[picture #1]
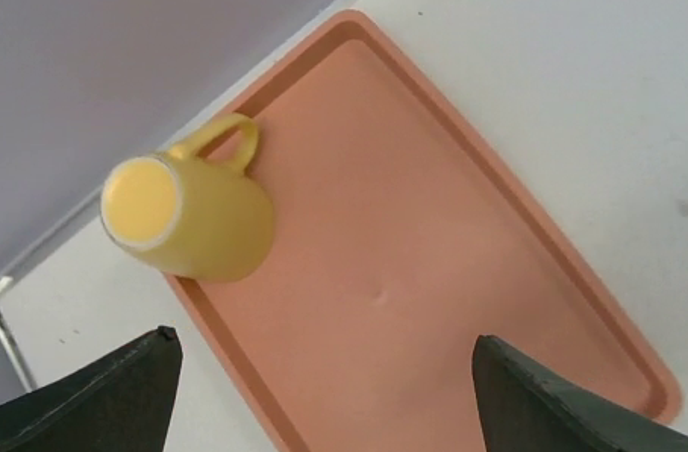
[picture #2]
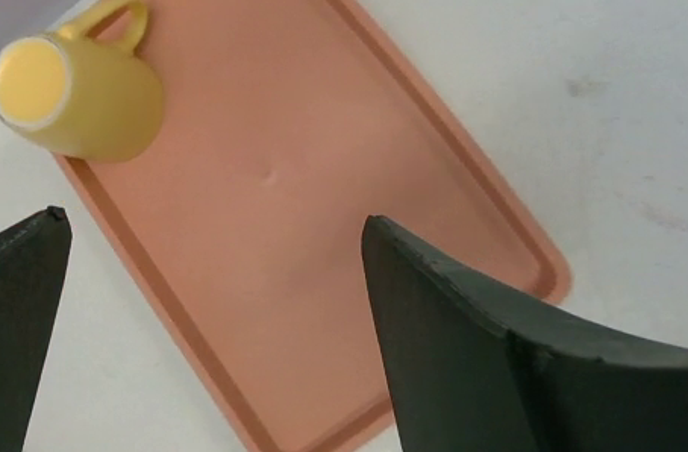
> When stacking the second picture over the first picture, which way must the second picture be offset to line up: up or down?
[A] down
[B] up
[A]
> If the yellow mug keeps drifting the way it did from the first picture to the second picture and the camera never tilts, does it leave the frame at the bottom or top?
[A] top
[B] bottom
[A]
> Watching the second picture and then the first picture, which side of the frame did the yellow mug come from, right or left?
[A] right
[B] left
[B]
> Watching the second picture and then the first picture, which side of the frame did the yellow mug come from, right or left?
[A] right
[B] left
[B]
